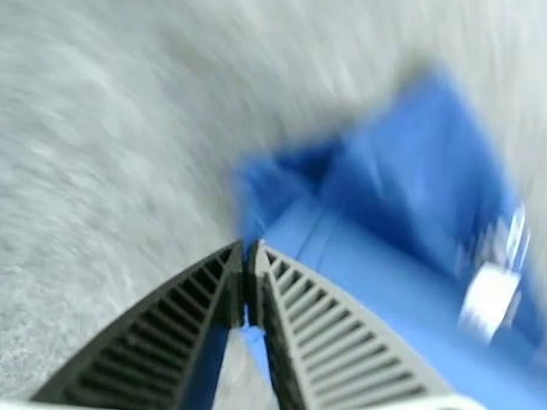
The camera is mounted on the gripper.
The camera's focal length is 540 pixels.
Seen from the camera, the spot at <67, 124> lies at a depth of 243 mm.
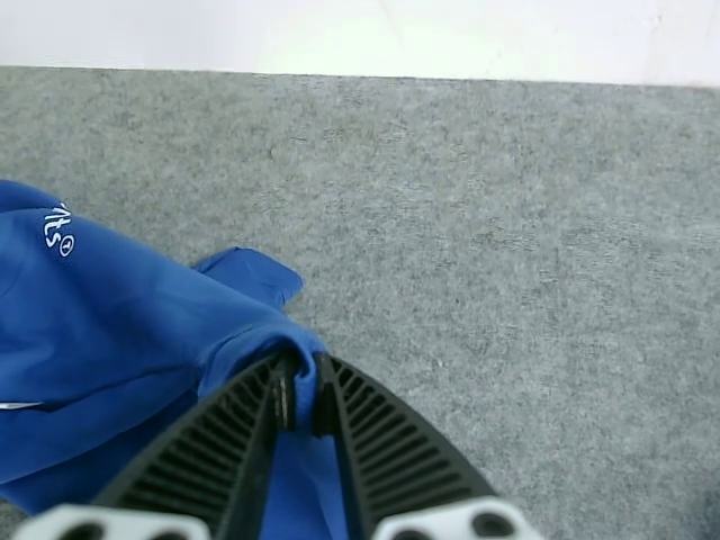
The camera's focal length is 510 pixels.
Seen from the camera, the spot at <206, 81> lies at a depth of 427 mm.
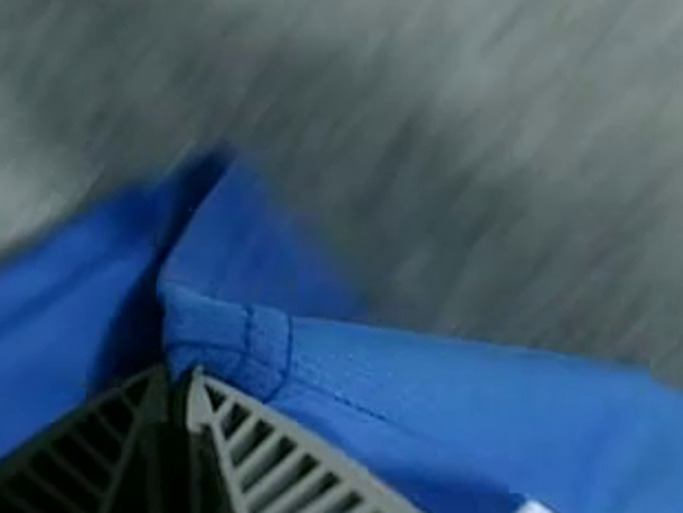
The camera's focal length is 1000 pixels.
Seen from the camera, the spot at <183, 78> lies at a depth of 248 mm.
